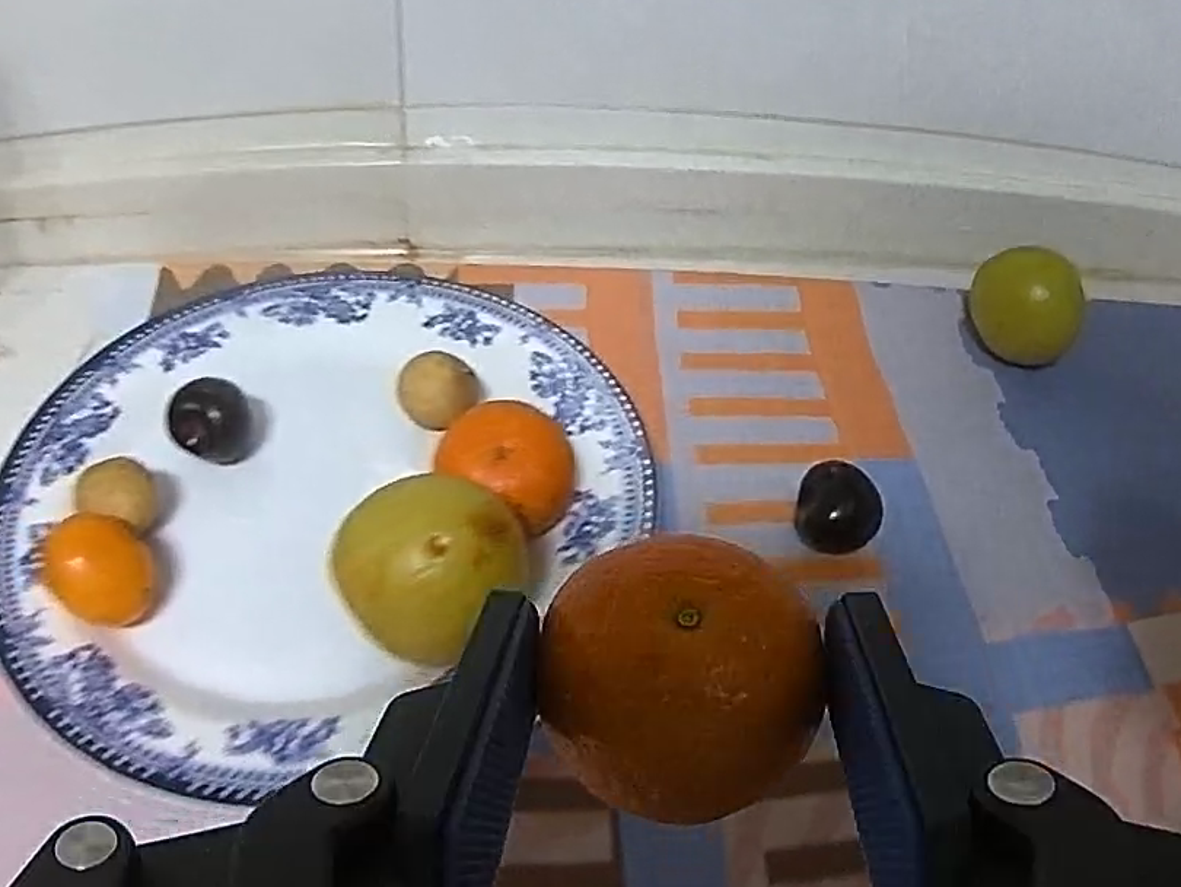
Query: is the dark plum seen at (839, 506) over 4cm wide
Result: No.
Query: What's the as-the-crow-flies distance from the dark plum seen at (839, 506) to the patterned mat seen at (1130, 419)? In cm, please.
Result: Best guess: 16.0cm.
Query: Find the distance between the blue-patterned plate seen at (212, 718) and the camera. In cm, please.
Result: Looks like 19.5cm.
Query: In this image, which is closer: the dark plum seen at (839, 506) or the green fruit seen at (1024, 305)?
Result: The dark plum is the nearer one.
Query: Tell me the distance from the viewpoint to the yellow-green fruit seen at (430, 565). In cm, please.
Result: 19.8cm, roughly.
